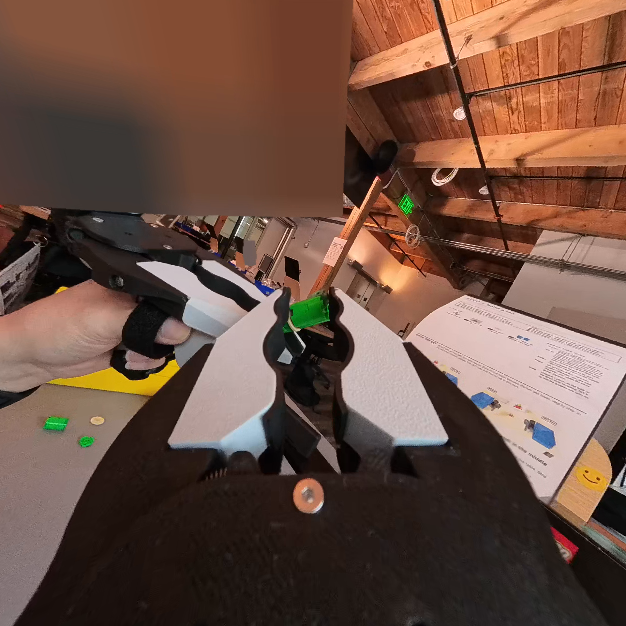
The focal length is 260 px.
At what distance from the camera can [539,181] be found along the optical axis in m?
3.175

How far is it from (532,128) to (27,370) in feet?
12.789

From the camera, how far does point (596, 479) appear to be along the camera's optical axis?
31.7 centimetres

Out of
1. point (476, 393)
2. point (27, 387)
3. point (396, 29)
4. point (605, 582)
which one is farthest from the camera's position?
point (396, 29)

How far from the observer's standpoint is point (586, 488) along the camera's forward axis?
0.317m

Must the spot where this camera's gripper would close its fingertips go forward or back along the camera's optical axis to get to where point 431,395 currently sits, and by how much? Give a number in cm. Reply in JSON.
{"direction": "back", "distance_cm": 7.9}

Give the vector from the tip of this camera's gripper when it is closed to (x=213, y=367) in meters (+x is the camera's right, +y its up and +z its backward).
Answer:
(-0.030, -0.031, 0.069)

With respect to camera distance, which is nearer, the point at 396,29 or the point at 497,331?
the point at 497,331

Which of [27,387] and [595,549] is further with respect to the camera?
[595,549]

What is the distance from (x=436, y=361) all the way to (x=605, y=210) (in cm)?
431.4

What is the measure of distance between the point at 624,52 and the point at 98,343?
3.327m

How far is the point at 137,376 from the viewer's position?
8.23 inches

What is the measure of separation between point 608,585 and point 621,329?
4237mm

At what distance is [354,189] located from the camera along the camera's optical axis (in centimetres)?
357.6

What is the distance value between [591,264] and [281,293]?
508.4cm

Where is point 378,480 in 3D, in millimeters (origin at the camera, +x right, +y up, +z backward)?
(13, -33, -52)

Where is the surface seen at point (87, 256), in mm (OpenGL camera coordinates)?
(-122, 31, -142)

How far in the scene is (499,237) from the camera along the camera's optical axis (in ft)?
15.702

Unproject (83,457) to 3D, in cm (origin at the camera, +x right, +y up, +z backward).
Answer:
(-30.5, -19.2, -35.0)

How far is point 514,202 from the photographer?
3.730 metres

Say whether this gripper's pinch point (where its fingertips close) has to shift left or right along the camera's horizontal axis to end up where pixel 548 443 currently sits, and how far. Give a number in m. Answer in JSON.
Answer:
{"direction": "right", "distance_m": 0.317}

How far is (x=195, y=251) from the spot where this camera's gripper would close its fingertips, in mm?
106

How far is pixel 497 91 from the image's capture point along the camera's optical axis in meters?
2.458

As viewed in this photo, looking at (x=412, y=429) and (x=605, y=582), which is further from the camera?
(x=605, y=582)

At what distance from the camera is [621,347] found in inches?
17.06

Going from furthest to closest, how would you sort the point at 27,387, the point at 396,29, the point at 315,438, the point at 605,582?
1. the point at 396,29
2. the point at 315,438
3. the point at 605,582
4. the point at 27,387

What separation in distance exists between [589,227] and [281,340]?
462.2 cm
